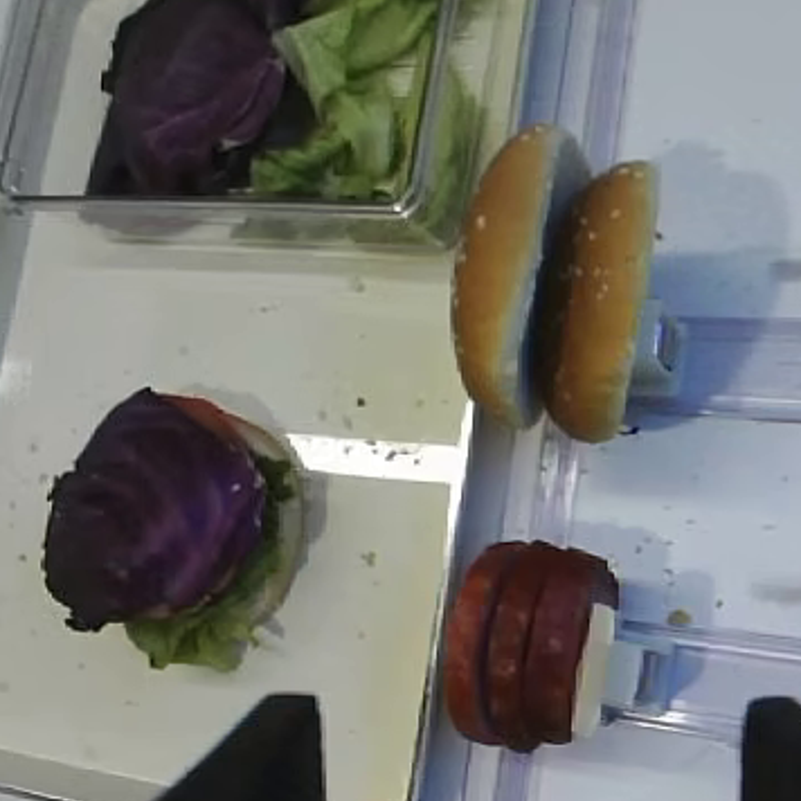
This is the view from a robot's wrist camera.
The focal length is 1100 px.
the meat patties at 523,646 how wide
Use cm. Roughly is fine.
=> From the image, the width of the meat patties at 523,646 is estimated at 5 cm.
